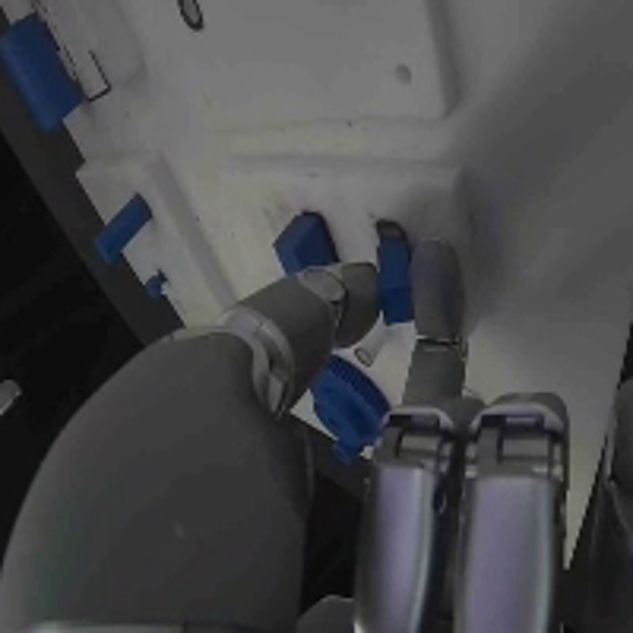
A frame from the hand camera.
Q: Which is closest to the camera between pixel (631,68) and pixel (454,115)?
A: Pixel (631,68).
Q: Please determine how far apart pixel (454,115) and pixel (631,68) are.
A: 0.047 m.
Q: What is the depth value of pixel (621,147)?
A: 0.080 m.
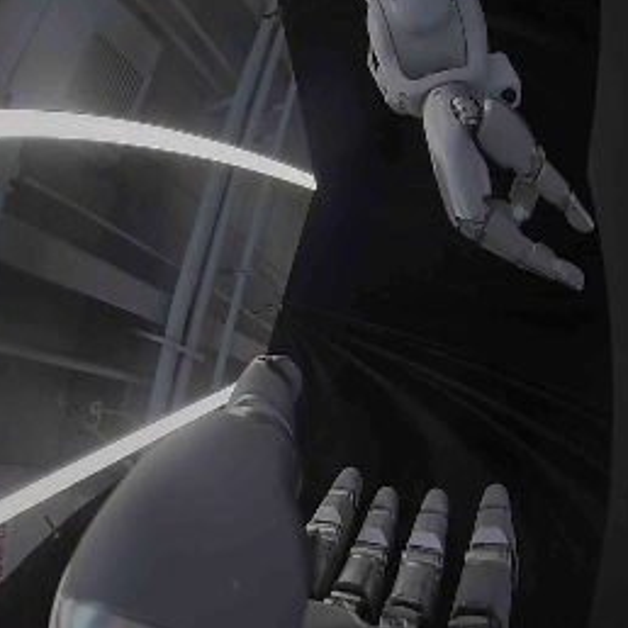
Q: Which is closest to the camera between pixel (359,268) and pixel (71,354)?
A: Pixel (359,268).
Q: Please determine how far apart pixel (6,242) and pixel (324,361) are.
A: 1.955 m.
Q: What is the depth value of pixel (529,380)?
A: 0.952 m.
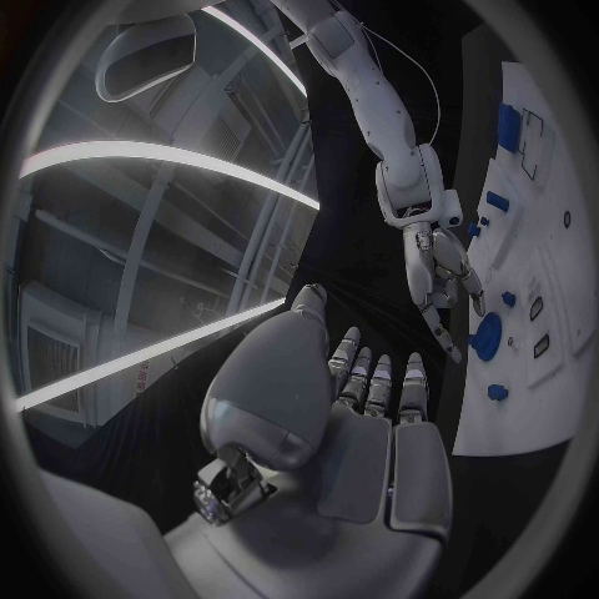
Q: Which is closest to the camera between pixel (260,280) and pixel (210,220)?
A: Pixel (210,220).
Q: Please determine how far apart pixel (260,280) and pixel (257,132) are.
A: 1.946 m.
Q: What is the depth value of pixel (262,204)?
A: 2.434 m.
